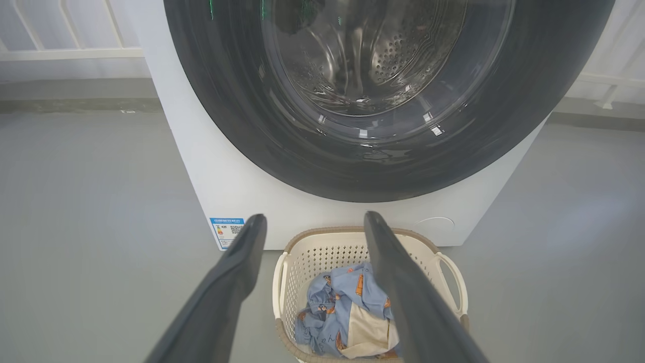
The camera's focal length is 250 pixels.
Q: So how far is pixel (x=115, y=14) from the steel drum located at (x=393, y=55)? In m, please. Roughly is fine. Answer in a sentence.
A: The distance from pixel (x=115, y=14) to the steel drum located at (x=393, y=55) is 1.05 m.
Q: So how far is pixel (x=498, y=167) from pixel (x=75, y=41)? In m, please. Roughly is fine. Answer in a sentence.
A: The distance from pixel (x=498, y=167) to pixel (x=75, y=41) is 1.40 m.
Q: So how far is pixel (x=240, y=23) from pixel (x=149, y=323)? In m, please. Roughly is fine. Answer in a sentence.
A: The distance from pixel (x=240, y=23) to pixel (x=149, y=323) is 0.53 m.
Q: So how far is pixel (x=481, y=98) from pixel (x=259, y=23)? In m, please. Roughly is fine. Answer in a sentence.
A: The distance from pixel (x=481, y=98) to pixel (x=259, y=23) is 0.30 m.
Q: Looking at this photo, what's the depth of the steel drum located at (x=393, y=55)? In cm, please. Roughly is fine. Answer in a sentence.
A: The range from the camera to the steel drum located at (x=393, y=55) is 36 cm.
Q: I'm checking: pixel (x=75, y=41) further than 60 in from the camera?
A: No
